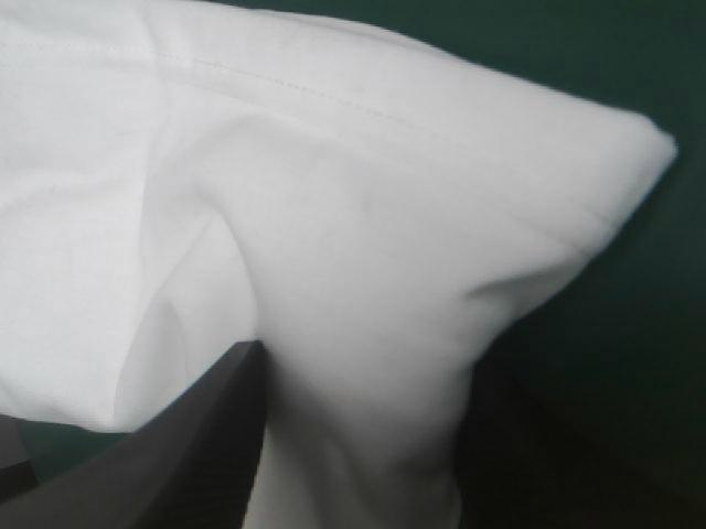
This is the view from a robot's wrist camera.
Input: The cloth at <354, 197> — how much sideways and how much up or down to line up? (in cm)
Output: left by 0.1 centimeters, then up by 4.3 centimeters
